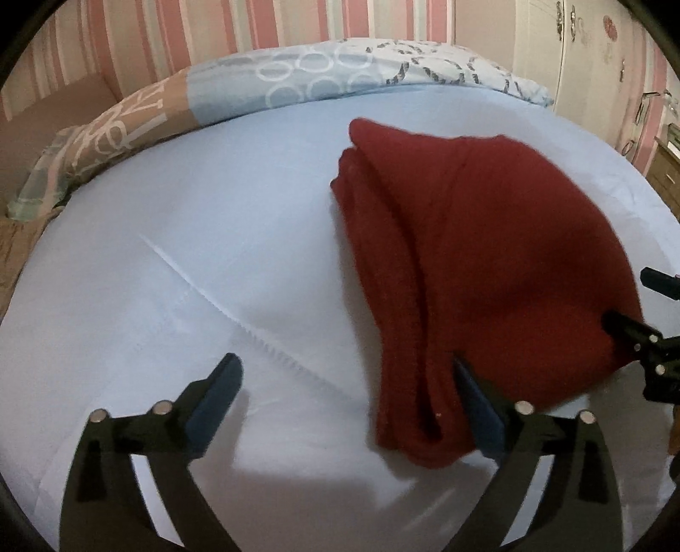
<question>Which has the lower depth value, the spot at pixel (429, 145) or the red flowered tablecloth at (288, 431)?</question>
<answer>red flowered tablecloth not found</answer>
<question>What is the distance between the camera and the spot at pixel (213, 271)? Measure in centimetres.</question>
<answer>~20.4 cm</answer>
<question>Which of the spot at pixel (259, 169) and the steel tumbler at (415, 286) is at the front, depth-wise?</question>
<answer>no steel tumbler in this image</answer>
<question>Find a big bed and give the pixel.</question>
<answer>(178, 254)</answer>
